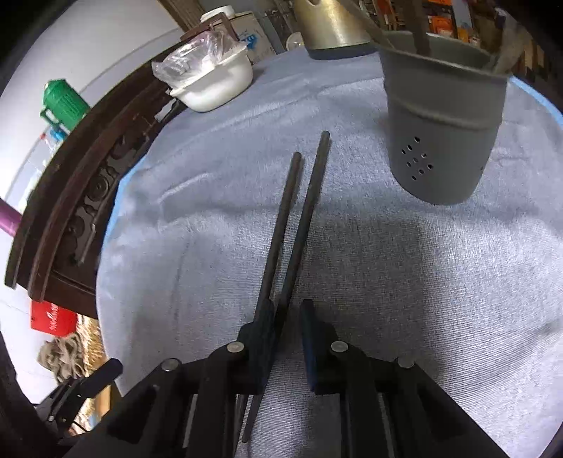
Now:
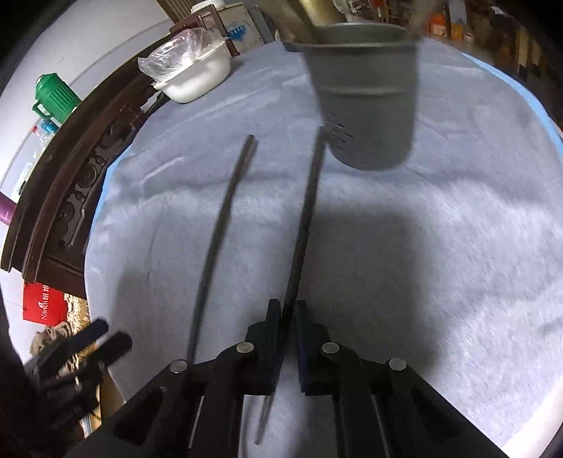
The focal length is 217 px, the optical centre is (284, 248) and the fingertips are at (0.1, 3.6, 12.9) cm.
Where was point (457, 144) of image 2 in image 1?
[511, 173]
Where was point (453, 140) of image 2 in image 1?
[507, 168]
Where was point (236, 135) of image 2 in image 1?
[273, 150]
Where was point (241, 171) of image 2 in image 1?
[292, 197]
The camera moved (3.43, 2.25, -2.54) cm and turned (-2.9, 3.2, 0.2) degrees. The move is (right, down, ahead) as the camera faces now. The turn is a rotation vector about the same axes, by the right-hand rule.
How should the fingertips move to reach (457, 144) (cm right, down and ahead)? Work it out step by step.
In image 1: (511, 173)
Lens distortion: too large to triangulate
Depth by eye: about 13.0 cm
Right of the camera: about 15.4 cm
Down from the camera: about -9.3 cm
Offset = (right, down, depth) - fingertips = (15.4, -9.3, 13.0) - (0.1, 3.6, 12.9) = (15.3, -12.9, 0.1) cm
Between the fingers? no
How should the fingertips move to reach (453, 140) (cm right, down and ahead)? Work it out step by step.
In image 1: (507, 168)
Lens distortion: too large to triangulate
Depth by eye: about 13.3 cm
Right of the camera: about 15.2 cm
Down from the camera: about -9.8 cm
Offset = (right, down, depth) - fingertips = (15.2, -9.8, 13.3) - (0.1, 3.6, 12.9) = (15.1, -13.4, 0.4) cm
Between the fingers? no
